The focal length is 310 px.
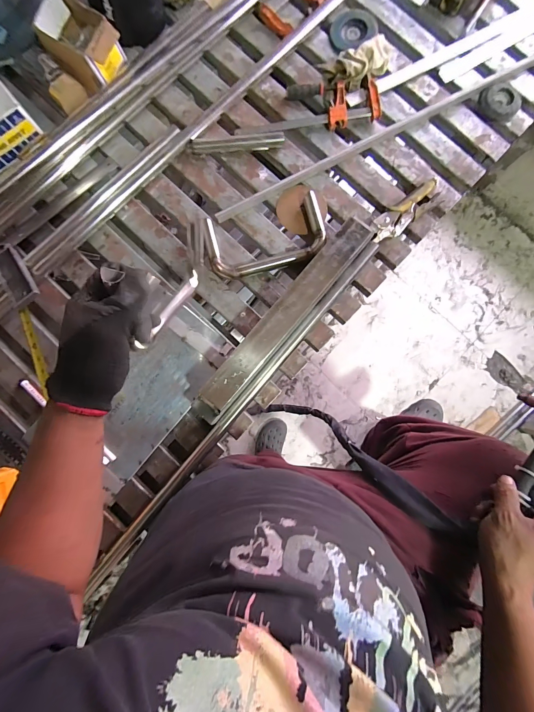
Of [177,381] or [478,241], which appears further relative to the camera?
[478,241]

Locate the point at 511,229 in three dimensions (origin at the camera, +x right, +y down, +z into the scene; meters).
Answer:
(1.190, -0.616, 1.490)

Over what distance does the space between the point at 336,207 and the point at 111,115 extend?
475mm

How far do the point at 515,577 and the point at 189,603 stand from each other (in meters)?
0.38

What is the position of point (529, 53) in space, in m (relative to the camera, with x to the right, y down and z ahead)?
(0.543, -0.626, 0.633)

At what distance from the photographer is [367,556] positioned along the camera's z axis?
13.28 inches

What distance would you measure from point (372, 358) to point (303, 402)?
397 mm

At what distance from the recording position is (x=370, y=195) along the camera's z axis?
0.61 metres

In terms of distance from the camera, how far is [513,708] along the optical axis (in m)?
0.32

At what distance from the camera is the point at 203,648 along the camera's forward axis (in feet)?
0.71

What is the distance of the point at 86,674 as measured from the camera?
0.589 feet

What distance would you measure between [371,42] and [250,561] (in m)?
0.88

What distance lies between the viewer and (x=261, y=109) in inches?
24.34

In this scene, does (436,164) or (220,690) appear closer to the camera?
(220,690)

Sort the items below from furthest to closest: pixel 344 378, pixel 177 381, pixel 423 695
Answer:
pixel 344 378, pixel 177 381, pixel 423 695

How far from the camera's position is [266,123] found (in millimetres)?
620

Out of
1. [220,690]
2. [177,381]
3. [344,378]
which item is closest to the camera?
[220,690]

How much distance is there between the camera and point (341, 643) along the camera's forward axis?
0.26 metres

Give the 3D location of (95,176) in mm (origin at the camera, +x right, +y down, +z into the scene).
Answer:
(-342, -359, 610)

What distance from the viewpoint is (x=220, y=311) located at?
1.935 feet

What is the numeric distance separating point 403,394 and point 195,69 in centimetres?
138.0

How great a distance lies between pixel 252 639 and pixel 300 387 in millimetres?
1233

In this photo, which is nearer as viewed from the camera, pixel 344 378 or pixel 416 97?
pixel 416 97
